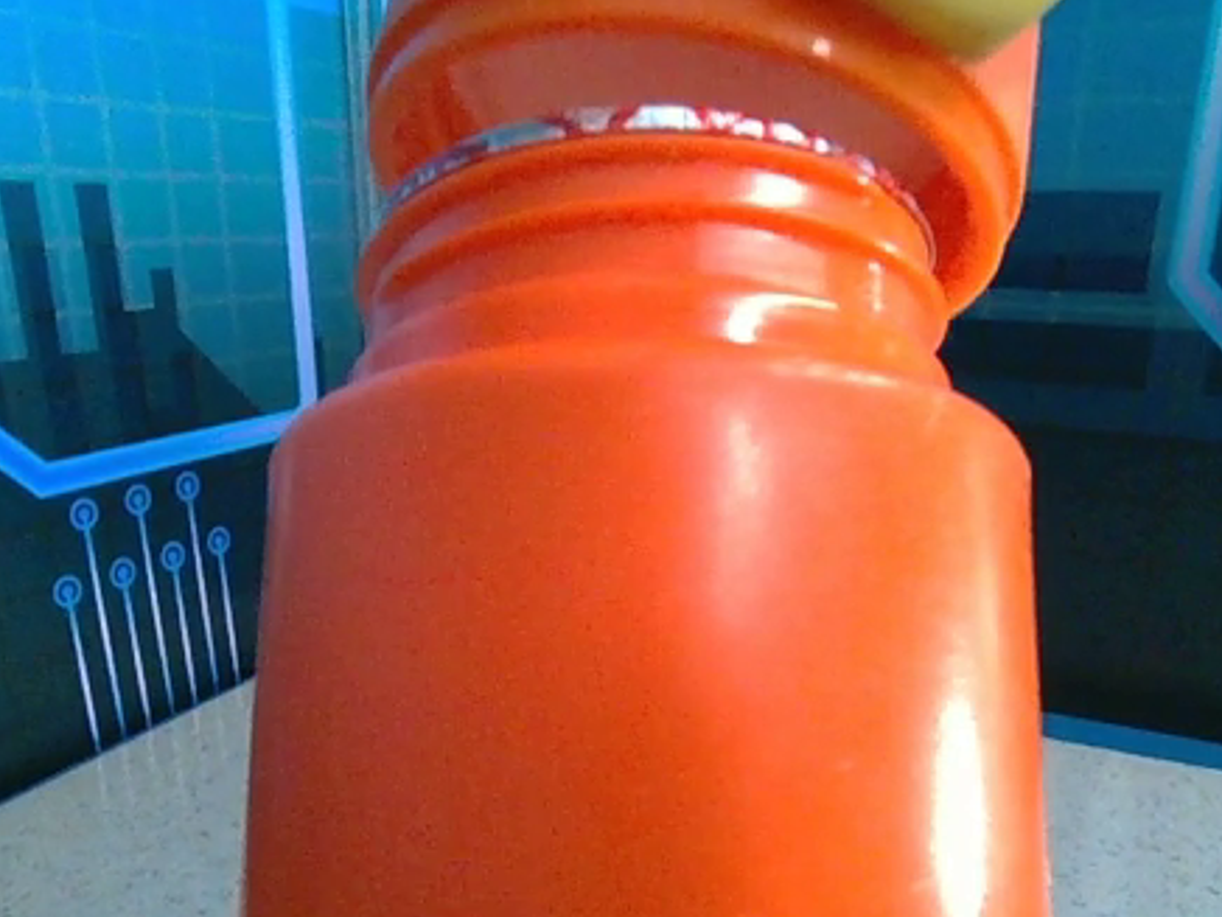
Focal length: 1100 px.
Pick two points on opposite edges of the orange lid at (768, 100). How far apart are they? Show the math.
Actual size: about 4.4 cm
Edges: (388, 17), (1023, 157)
Size in the image = sqrt((1023 - 388)^2 + (157 - 17)^2) = 650 px
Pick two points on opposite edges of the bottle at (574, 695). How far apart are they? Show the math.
Actual size: about 4.4 cm
Edges: (259, 695), (1035, 695)
Size in the image = 1035 - 259 = 776 px
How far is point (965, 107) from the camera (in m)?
0.070
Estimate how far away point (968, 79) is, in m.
0.069
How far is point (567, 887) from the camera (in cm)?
5.0
